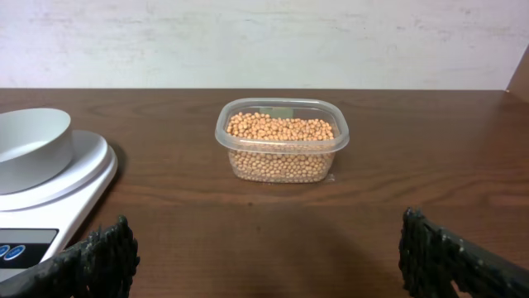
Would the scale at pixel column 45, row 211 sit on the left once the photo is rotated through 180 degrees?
no
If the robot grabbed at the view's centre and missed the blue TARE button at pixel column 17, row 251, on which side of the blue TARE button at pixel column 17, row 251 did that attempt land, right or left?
right
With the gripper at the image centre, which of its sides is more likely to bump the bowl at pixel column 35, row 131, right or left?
left
